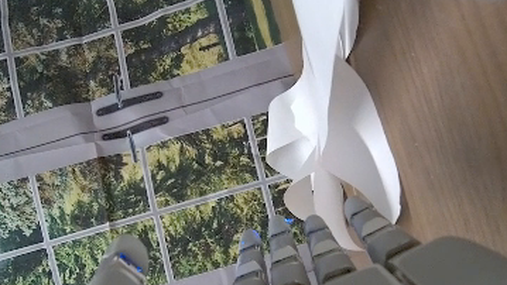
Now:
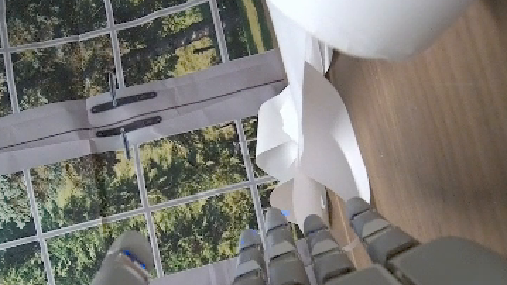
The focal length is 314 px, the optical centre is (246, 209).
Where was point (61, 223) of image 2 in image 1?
[68, 229]
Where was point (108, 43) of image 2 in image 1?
[112, 43]
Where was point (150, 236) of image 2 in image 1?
[159, 240]
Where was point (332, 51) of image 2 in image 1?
[355, 33]
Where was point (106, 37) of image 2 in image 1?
[110, 38]
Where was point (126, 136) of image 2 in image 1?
[132, 138]
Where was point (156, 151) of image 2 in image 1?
[163, 153]
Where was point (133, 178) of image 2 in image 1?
[140, 181]
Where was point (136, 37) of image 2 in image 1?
[140, 36]
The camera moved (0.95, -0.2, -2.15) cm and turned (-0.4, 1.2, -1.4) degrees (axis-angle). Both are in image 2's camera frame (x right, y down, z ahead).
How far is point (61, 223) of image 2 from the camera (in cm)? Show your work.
Match in image 1: (68, 229)
Lens distortion: small
With the camera's turn undone = (68, 229) rotated by (0.4, -1.2, 1.4) degrees = (59, 223)
Disparity in x = 59 − 61 = -2 px, too small to triangulate
Estimated depth ≈ 57.5 cm
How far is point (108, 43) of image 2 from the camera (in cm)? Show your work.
Match in image 1: (112, 43)
Lens distortion: small, but non-square pixels can throw off triangulation
Estimated depth ≈ 60.7 cm
